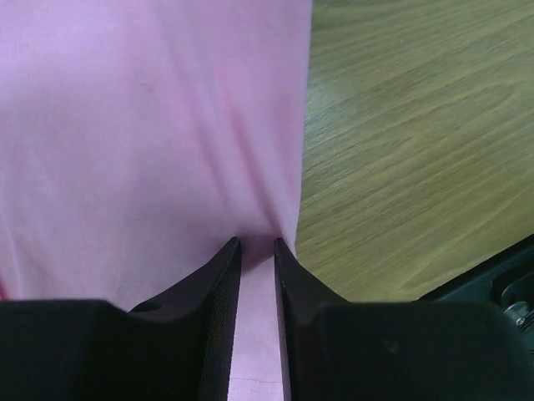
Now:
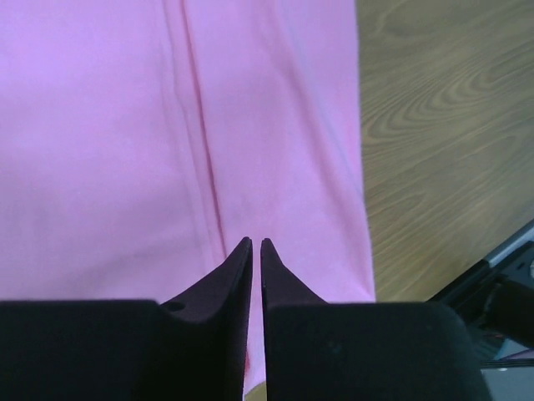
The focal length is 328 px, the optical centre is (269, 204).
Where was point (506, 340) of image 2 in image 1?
out of view
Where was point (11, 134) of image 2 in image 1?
out of view
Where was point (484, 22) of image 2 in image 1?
out of view
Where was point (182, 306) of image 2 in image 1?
on the gripper
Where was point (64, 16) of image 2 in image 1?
out of view
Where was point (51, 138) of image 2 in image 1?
out of view
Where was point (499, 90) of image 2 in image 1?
out of view
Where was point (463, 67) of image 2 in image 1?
out of view
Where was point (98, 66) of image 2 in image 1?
out of view
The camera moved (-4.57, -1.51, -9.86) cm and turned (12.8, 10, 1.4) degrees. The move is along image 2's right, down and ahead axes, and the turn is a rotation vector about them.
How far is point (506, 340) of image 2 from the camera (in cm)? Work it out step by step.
In image 1: out of view, so can't triangulate
Estimated depth ≈ 35.8 cm
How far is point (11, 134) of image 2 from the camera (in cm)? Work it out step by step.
In image 1: out of view, so can't triangulate
Estimated depth ≈ 14.9 cm
